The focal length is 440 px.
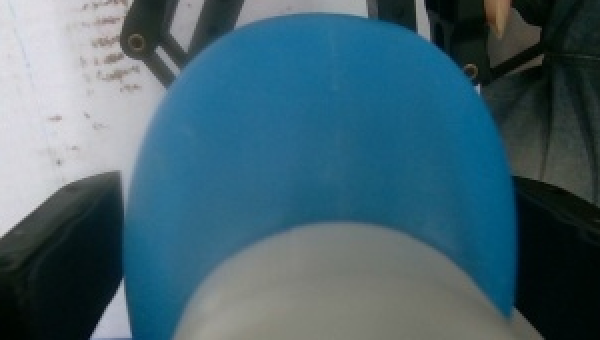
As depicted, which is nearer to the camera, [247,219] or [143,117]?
[247,219]

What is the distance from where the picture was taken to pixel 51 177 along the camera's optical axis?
300 millimetres

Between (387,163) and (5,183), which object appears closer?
(387,163)

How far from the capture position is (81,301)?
3.02 inches

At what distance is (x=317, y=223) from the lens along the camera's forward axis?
0.07m

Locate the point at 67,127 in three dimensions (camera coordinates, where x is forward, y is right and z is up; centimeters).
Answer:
(29.0, -16.3, 3.0)

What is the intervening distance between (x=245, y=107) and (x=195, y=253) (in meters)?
0.03

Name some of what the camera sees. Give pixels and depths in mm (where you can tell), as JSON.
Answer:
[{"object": "grey cap", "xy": [359, 323]}, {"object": "bottle", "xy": [319, 155], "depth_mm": 70}]

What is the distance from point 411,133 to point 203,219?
0.120ft

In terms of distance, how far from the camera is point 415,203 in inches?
2.84

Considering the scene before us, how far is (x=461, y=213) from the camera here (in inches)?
2.90

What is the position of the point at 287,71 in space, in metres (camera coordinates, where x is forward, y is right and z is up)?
(0.072, -0.002, 0.016)

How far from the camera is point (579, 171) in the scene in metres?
0.43

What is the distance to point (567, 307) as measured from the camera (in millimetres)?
79

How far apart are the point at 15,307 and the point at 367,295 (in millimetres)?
50

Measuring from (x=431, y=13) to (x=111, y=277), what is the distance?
11.3cm

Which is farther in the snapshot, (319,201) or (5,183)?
(5,183)

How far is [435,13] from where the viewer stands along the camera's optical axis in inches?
5.08
